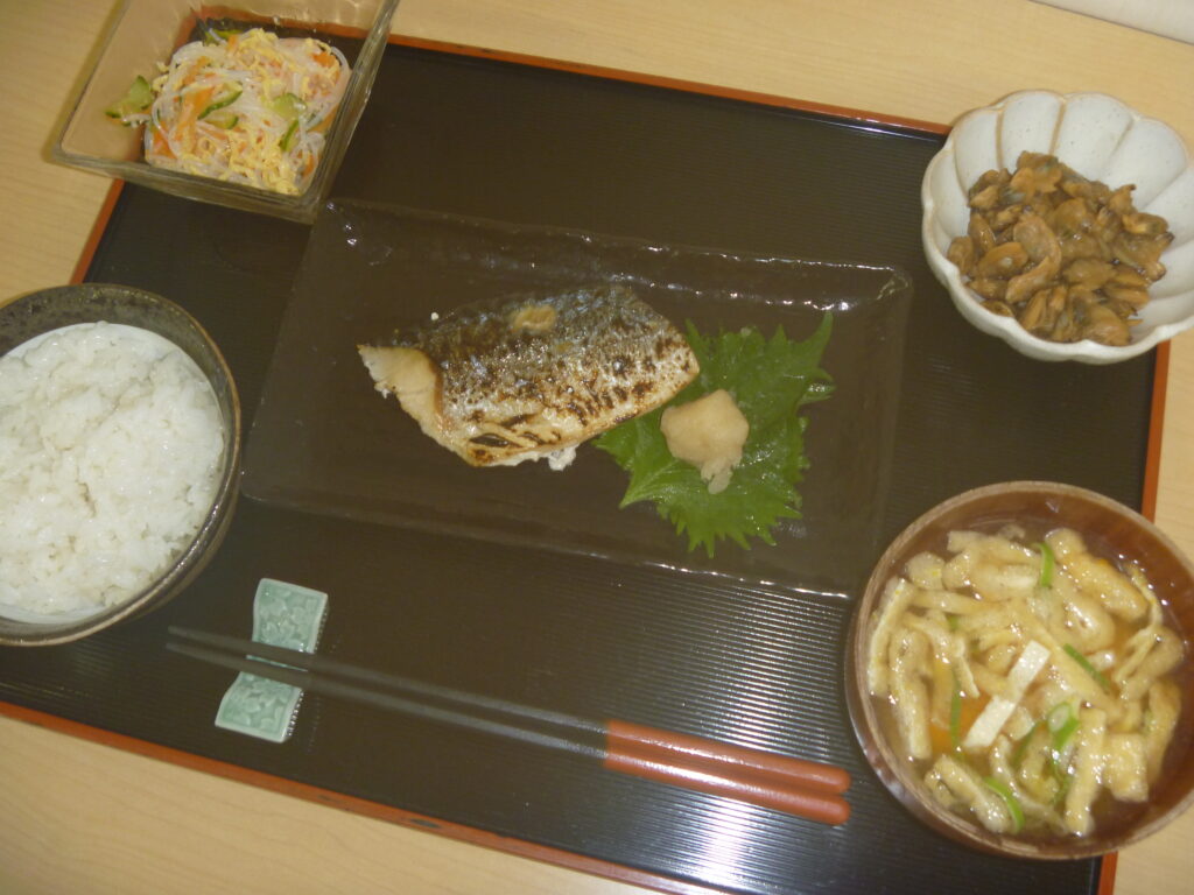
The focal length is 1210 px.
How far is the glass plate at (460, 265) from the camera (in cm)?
42.2
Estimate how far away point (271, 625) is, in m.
0.396
